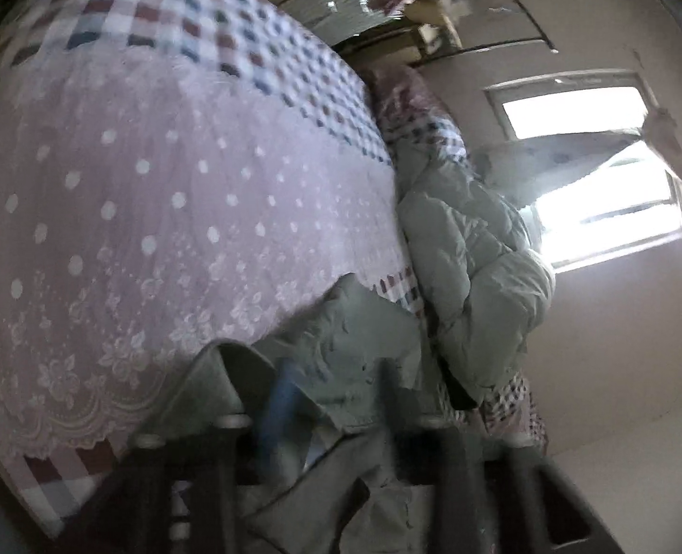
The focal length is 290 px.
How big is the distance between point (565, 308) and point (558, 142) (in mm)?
791

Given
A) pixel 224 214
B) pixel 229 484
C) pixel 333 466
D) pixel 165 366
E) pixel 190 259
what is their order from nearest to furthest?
pixel 229 484, pixel 165 366, pixel 190 259, pixel 224 214, pixel 333 466

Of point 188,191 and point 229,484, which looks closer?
point 229,484

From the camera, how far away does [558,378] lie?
1.17m

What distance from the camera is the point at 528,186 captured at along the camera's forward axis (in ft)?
3.48

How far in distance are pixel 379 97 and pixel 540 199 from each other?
3.325 feet

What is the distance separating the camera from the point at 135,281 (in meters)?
0.12

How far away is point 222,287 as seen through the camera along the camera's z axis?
0.16 metres

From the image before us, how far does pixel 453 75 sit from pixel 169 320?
5.142 feet

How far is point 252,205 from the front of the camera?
191mm

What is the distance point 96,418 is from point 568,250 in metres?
1.68

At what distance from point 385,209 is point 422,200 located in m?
0.13

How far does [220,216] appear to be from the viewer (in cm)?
16.4

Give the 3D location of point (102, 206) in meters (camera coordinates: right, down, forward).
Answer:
(-0.116, -0.037, 0.104)

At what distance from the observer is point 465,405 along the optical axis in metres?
0.69

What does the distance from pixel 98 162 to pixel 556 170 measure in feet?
4.85

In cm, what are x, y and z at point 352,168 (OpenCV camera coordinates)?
(1.9, -17.7, 45.5)

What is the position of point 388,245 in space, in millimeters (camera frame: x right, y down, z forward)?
(85, -57, 519)

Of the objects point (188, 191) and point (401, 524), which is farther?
point (401, 524)

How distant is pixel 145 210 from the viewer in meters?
0.12

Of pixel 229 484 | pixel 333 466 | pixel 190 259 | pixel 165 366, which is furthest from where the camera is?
pixel 333 466

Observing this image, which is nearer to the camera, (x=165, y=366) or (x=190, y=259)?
(x=165, y=366)

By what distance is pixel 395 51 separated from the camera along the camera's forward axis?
0.93 m
